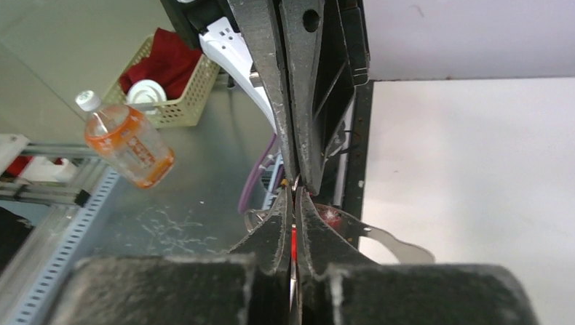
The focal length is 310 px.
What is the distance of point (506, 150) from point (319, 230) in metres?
0.540

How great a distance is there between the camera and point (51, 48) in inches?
50.35

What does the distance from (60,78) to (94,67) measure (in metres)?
0.179

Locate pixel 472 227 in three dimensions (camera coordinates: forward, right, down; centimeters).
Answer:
(44.2, 26.7, 9.4)

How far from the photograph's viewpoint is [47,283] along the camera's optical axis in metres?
0.544

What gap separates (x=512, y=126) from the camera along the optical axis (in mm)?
525

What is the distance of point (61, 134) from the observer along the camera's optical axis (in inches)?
62.91

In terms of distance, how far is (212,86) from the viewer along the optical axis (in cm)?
76.9

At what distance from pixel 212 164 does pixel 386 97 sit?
1.234 feet

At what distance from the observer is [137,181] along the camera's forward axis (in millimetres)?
588

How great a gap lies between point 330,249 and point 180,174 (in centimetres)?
58.8

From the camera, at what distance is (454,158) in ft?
1.688

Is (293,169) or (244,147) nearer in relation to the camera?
(293,169)

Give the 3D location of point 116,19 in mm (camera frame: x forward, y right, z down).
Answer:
(1171, -635, -532)

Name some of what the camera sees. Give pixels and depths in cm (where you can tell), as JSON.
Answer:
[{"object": "red-headed key", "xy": [293, 240]}, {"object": "orange bottle", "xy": [128, 147], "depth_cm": 53.7}, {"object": "basket", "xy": [168, 74], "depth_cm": 76.2}]

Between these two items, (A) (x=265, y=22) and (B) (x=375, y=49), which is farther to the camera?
(B) (x=375, y=49)

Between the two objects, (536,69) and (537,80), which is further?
(536,69)

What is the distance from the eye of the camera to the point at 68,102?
4.629 ft
